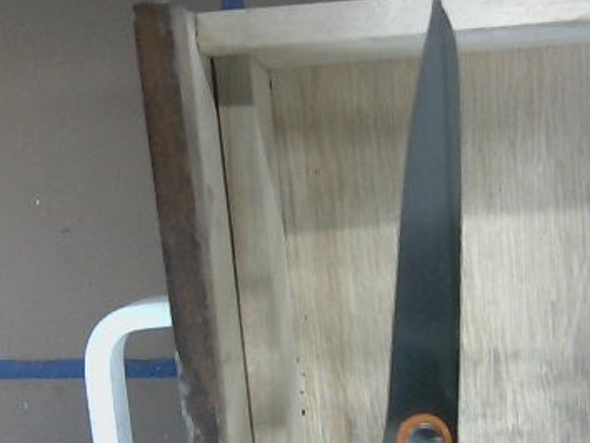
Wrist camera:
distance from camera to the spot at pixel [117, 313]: 8.6 in
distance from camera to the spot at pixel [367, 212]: 9.7 in
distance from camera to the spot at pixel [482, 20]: 7.6 in
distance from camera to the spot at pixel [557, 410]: 9.6 in
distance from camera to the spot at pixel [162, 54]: 7.1 in
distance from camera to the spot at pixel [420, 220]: 5.8 in
